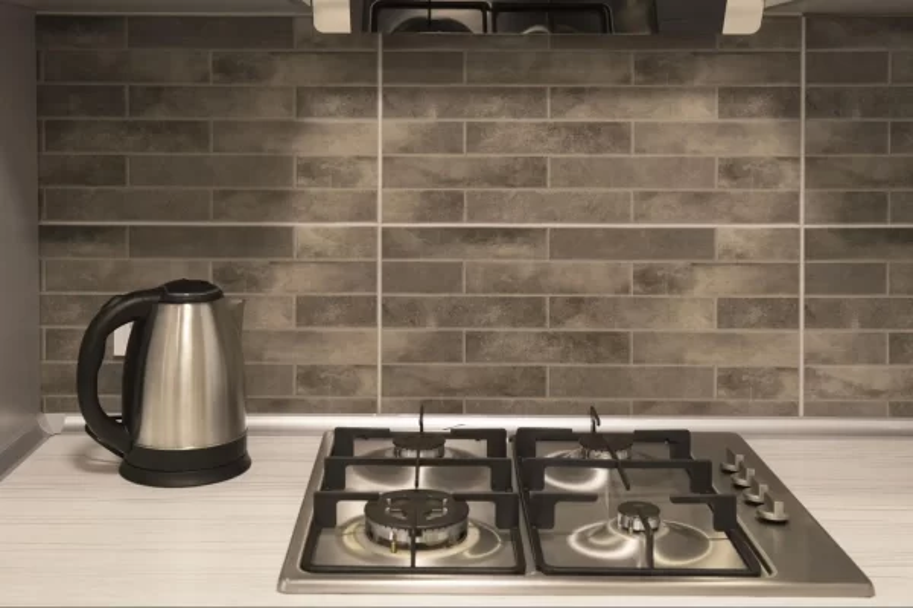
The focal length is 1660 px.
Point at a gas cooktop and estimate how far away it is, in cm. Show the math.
Location: (557, 519)
Endpoints: (302, 509), (827, 532)
Span in the image = √((827 − 302)² + (532 − 509)²) = 526 px
Physical span ≈ 56.1 cm
Depth = focal length × physical span ÷ span in the image = 1660 × 56.1 ÷ 526 = 177.0 cm
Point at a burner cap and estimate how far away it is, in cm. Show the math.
Location: (416, 517)
Endpoints: (365, 519), (467, 519)
Span in the image = 467 − 365 = 102 px
Physical span ≈ 10.7 cm
Depth = focal length × physical span ÷ span in the image = 1660 × 10.7 ÷ 102 = 174.1 cm
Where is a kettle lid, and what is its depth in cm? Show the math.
Location: (189, 292)
Endpoints: (162, 292), (221, 291)
Span in the image = √((221 − 162)² + (292 − 291)²) = 59 px
Physical span ≈ 6.8 cm
Depth = focal length × physical span ÷ span in the image = 1660 × 6.8 ÷ 59 = 191.3 cm
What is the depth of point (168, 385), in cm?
188.8
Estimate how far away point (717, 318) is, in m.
2.146
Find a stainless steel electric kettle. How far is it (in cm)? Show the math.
Location: (171, 385)
Endpoints: (163, 286), (180, 487)
Span in the image = √((180 − 163)² + (487 − 286)²) = 202 px
Physical span ≈ 23.1 cm
Depth = focal length × physical span ÷ span in the image = 1660 × 23.1 ÷ 202 = 189.8 cm
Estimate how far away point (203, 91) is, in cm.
211.5
